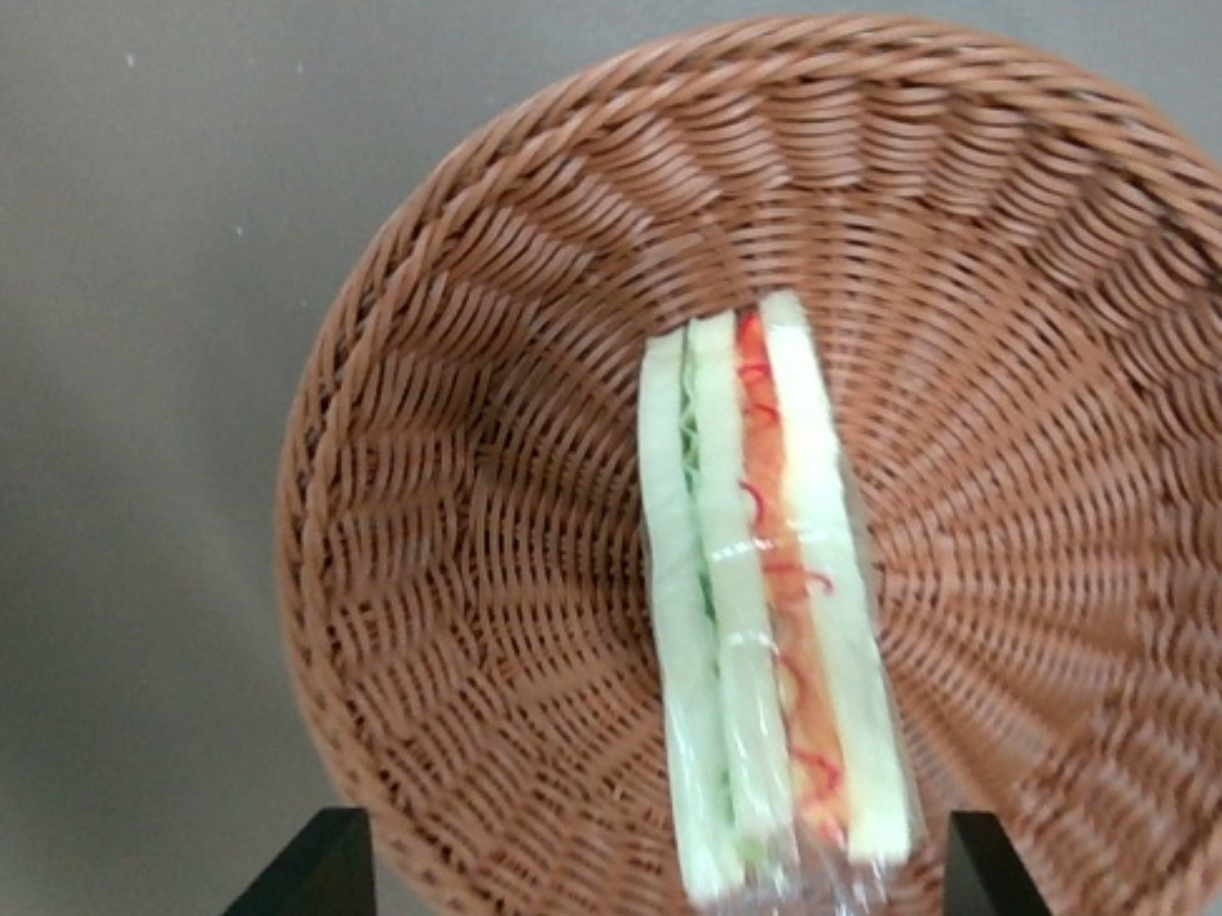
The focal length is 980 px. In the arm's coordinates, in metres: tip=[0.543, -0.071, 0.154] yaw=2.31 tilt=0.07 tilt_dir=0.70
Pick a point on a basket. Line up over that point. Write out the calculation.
Basket: at (1087, 367)
Going straight down, the gripper lands at: (683, 693)
Gap right in the picture ≈ 0.117 m
Gap up in the picture ≈ 0.063 m
Picture right, in the arm's axes = (cos(yaw), sin(yaw)) = (cos(2.31), sin(2.31)) = (-0.674, 0.739)
Picture up, in the arm's axes = (-sin(yaw), cos(yaw)) = (-0.739, -0.674)
Move = gap right × picture right + gap up × picture up = 0.117 × (-0.674, 0.739) + 0.063 × (-0.739, -0.674) = (-0.125, 0.044) m
New position = tip + move = (0.543, -0.071) + (-0.125, 0.044) = (0.418, -0.027) m
Length of the move = √((-0.125)² + 0.044²) = 0.133 m
Lined up before the move (within 0.02 m)? 0.133 ≥ 0.02, so no
